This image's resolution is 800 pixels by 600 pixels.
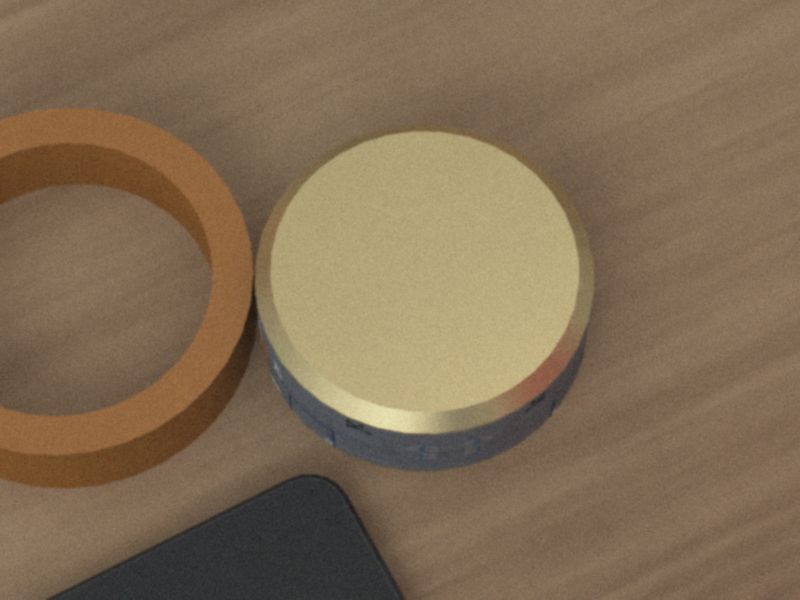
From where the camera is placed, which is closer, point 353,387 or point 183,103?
point 353,387

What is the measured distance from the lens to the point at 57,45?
2.472 ft

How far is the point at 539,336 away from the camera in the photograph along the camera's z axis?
68.0 centimetres

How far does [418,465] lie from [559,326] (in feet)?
0.168

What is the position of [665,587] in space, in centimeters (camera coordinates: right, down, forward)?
(6.6, 7.2, 69.1)

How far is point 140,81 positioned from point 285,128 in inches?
1.66

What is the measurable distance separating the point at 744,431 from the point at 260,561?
12.9cm

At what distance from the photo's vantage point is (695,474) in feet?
2.307

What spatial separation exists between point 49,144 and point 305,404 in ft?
0.320

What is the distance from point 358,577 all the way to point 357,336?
0.060 m

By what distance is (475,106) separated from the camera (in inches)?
29.37

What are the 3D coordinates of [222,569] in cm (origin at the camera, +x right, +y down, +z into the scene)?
(-4.4, 6.7, 68.4)

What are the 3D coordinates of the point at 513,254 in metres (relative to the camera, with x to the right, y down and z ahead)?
(0.028, -0.011, 0.689)

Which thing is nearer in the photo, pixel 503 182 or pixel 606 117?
pixel 503 182

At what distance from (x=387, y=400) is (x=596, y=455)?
2.51 inches

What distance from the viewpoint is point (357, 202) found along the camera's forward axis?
69.5cm

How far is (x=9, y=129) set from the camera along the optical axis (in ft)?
2.348

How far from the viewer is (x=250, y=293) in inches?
27.44

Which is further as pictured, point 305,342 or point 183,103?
point 183,103

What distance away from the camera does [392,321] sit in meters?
0.682

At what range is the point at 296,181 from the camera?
70.1 cm
